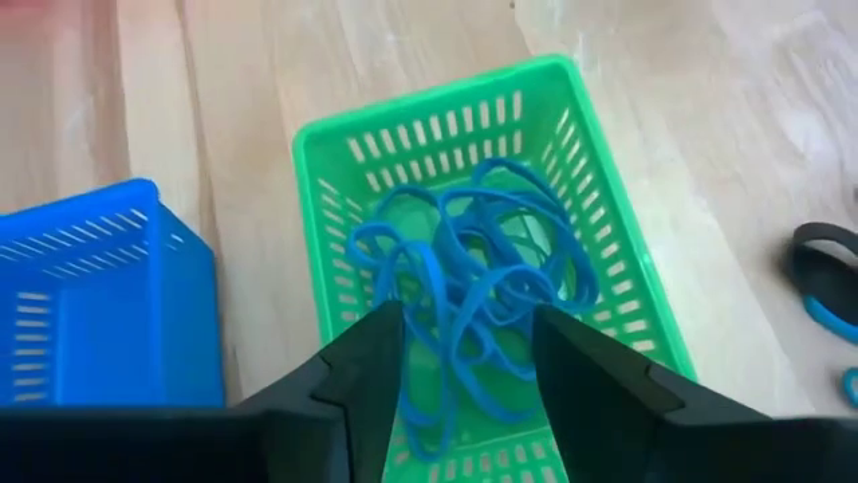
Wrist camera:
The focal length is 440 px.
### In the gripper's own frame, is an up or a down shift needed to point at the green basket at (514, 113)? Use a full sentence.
For pointing at the green basket at (514, 113), the required vertical shift in the end effector's frame is up.

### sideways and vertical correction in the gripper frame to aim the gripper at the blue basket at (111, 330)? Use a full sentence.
To line the gripper up with the blue basket at (111, 330) in its own frame, it should move 6.9 inches to the left and 2.5 inches down.

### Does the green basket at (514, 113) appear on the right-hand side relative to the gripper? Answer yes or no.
Yes

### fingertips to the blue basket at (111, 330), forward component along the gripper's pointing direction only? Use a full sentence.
Along where the gripper points, the separation between its tips and the blue basket at (111, 330) is 3.7 inches.

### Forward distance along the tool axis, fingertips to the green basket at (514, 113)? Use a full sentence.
Counting only the direction the gripper points, the green basket at (514, 113) is ahead of the jaw tips by 3.8 inches.

